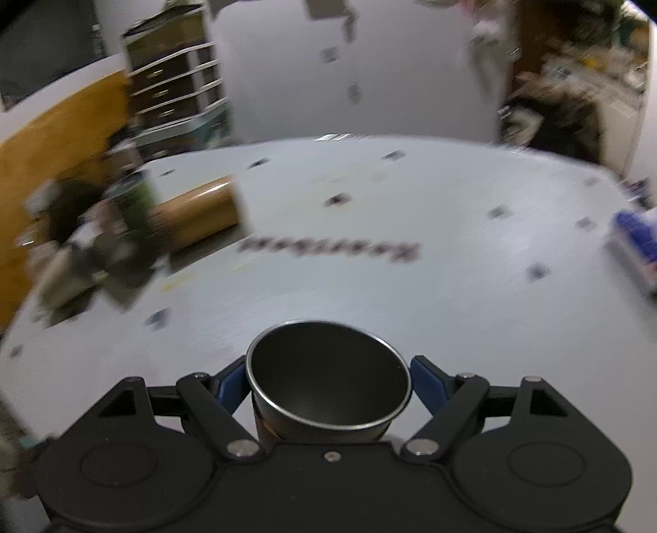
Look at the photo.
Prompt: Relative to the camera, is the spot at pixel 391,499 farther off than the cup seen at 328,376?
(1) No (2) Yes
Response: (1) No

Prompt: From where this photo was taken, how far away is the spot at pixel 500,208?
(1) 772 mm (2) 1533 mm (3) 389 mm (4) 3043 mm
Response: (3) 389 mm

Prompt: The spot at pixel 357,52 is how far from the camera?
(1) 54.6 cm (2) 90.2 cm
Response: (2) 90.2 cm

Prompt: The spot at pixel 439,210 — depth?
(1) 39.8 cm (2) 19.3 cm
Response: (1) 39.8 cm

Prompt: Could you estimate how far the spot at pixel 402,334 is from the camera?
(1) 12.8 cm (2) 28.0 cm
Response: (2) 28.0 cm

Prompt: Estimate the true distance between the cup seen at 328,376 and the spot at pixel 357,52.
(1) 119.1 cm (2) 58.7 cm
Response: (1) 119.1 cm

